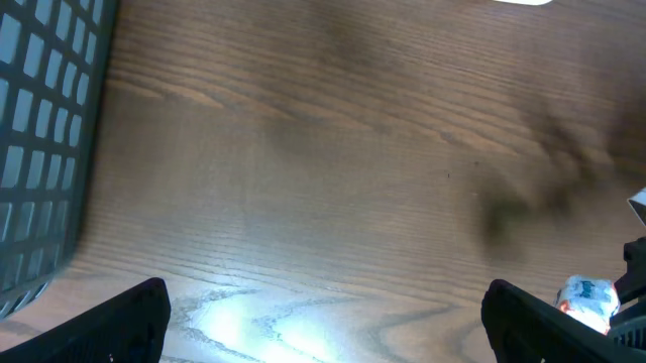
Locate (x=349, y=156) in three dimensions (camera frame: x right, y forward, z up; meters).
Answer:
(0.026, 0.357, 0.027)

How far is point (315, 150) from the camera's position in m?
0.352

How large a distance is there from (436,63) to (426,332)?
304 millimetres

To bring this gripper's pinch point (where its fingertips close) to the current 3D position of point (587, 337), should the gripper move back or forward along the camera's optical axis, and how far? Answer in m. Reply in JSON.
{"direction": "back", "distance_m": 0.034}

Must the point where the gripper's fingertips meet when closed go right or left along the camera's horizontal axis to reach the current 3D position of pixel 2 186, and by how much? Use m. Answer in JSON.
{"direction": "left", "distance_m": 0.193}

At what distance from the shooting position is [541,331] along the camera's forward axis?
7.0 centimetres

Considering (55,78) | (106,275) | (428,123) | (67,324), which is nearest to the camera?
(67,324)

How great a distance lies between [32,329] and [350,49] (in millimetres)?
420

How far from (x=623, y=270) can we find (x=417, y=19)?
394 millimetres

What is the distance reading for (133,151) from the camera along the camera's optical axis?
326 mm

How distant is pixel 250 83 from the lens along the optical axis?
13.64 inches

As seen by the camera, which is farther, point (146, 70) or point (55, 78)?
point (146, 70)

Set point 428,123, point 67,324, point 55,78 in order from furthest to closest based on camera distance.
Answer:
point 428,123 → point 55,78 → point 67,324

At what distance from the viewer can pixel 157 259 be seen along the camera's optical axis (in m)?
0.324

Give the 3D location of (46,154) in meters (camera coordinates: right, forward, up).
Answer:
(-0.201, 0.234, 0.020)

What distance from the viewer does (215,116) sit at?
0.339 m

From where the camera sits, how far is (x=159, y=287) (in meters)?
0.093

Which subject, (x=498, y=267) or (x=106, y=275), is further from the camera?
(x=498, y=267)

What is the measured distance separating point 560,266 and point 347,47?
35.7cm

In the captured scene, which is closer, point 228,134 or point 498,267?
point 228,134

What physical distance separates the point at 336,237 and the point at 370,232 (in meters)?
0.038

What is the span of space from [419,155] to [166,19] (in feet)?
1.005

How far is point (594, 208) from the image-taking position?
15.61 inches

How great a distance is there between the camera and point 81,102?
0.896 feet

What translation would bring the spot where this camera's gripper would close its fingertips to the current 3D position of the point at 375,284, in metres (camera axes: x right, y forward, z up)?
(0.055, 0.258, -0.077)

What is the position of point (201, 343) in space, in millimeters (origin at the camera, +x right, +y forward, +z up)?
(-125, 325, -161)

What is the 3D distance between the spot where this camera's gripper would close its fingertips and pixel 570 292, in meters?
0.253
